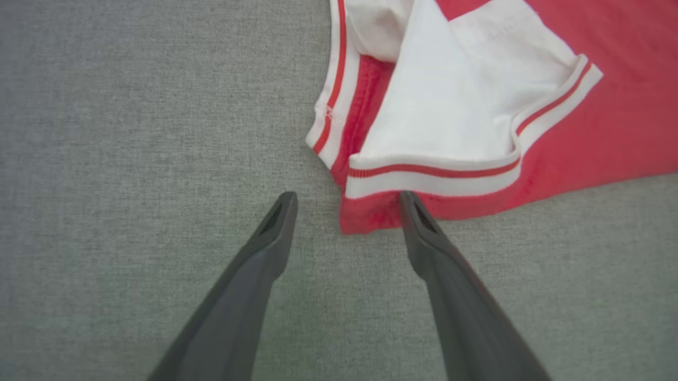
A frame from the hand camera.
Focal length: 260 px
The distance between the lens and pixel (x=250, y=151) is 5 inches.
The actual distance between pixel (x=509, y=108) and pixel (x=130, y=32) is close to 8 inches.
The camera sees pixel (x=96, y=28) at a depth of 5 inches.
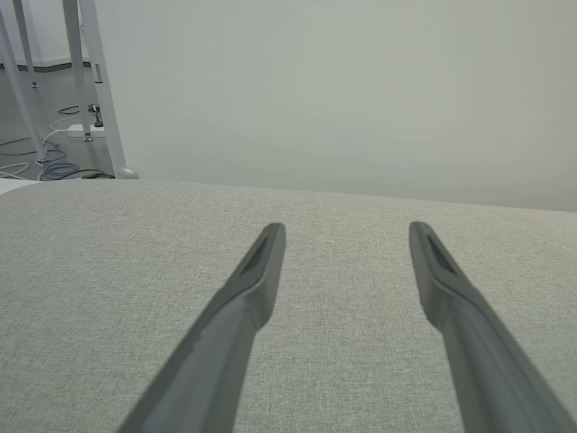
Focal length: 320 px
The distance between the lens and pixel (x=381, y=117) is 24 inches.
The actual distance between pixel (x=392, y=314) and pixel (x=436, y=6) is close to 21 inches.
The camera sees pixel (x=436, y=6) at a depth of 20 inches.
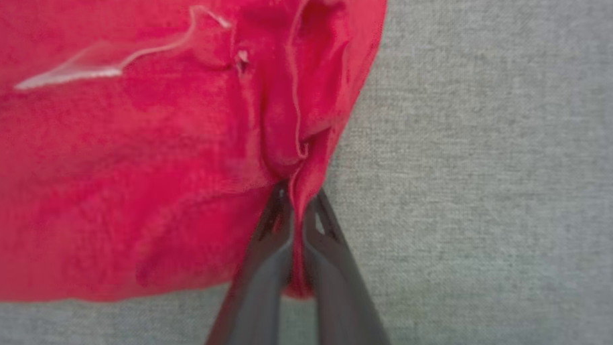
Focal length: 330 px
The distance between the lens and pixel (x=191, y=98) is 4 inches.
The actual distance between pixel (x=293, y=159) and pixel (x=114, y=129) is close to 2 inches.
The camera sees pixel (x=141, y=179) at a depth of 4 inches.
